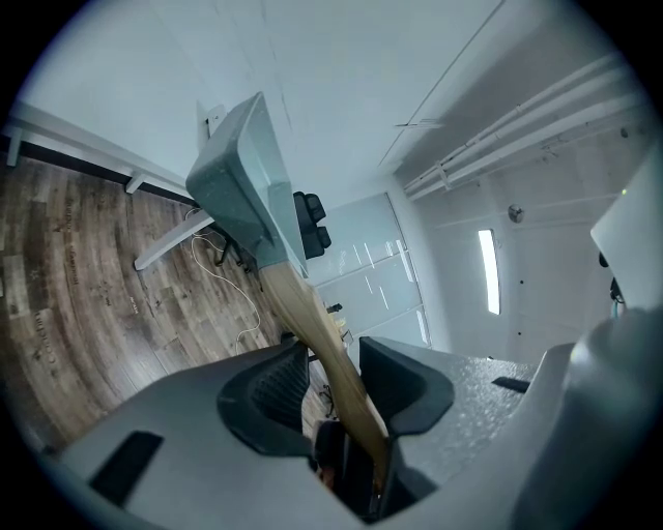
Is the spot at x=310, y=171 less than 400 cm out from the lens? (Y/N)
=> Y
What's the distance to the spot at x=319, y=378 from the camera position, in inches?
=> Around 113.3 in
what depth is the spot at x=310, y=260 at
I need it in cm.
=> Around 268.0 cm
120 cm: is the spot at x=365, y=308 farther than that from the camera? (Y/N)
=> Y
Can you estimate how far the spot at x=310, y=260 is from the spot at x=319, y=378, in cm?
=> Around 249.5 cm
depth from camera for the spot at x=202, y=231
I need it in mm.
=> Around 1237 mm
